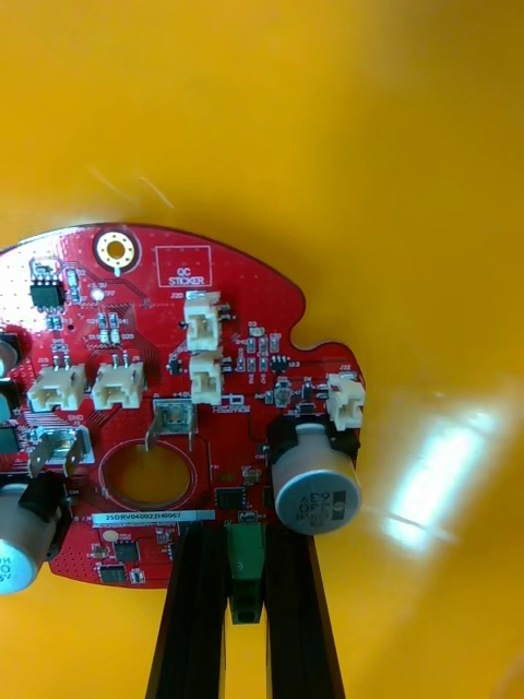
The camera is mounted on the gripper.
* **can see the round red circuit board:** YES
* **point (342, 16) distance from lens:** 7.7 cm
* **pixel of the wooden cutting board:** not in the image
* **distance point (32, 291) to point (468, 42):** 9.1 cm
